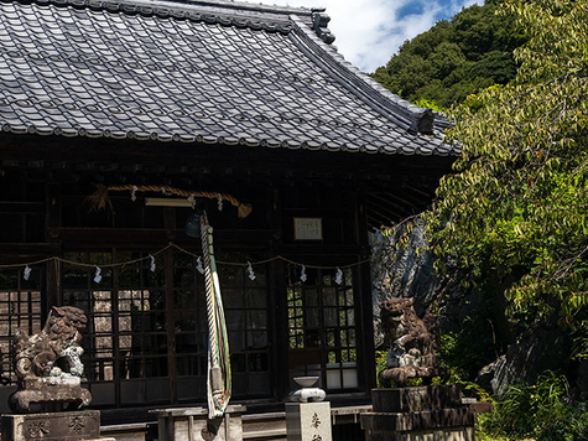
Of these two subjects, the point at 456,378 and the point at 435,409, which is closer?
the point at 435,409

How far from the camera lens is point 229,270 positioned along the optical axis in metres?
11.0

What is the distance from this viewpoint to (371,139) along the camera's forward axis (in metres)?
10.7

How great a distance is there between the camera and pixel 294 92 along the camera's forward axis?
12123 mm

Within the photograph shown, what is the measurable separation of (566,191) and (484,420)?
24.9 ft

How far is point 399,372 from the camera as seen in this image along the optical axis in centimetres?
983

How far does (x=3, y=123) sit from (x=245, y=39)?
20.2 feet

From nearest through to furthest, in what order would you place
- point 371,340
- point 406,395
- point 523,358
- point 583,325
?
1. point 406,395
2. point 371,340
3. point 583,325
4. point 523,358

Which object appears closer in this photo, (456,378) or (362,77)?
(362,77)

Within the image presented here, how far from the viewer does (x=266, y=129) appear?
33.4ft

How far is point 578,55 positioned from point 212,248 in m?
4.53

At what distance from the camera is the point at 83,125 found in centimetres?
904

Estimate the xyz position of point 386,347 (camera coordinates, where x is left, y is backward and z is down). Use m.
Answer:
(-1.07, -10.42, 1.47)

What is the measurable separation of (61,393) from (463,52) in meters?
28.8

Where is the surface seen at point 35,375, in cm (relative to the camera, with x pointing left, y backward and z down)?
(231, -786, 138)

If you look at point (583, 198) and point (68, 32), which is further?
point (68, 32)

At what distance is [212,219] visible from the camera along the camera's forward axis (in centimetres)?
1080

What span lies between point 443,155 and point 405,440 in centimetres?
333

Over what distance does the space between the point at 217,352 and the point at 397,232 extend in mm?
3683

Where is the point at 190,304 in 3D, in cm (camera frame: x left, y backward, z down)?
(126, -1068, 100)

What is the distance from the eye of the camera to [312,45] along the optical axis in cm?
1408

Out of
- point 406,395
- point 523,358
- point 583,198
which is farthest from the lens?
point 523,358

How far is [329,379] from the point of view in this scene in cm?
1148
